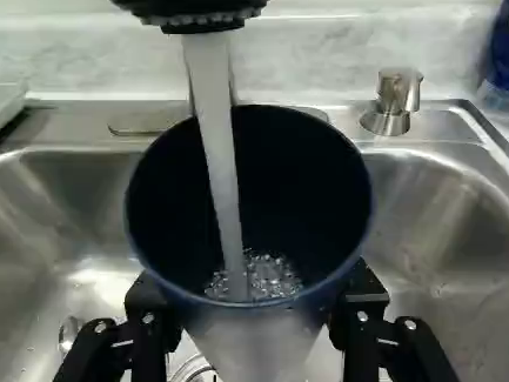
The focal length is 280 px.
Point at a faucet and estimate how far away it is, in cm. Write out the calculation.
Location: (387, 119)
Endpoints: (378, 94), (417, 110)
Size in pixels = sqrt((417 - 378)**2 + (110 - 94)**2) = 42 px
Real size ~ 4.3 cm
Depth = focal length * real size / size in pixels = 280 * 4.3 / 42 = 28.7 cm
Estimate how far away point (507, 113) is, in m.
0.309
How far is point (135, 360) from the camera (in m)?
0.106
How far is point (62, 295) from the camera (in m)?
0.388
